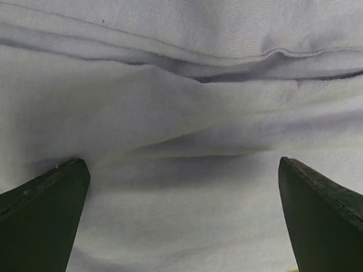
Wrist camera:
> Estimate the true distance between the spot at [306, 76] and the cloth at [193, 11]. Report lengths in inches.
I get 2.3 in.
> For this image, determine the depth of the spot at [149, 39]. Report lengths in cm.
Close to 13.7 cm.
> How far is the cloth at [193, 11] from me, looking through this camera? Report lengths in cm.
It's about 13.5 cm away.
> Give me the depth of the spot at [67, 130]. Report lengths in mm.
Looks like 147 mm.
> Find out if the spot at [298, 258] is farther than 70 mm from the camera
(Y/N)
Y
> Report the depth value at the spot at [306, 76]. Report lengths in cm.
Close to 15.3 cm.
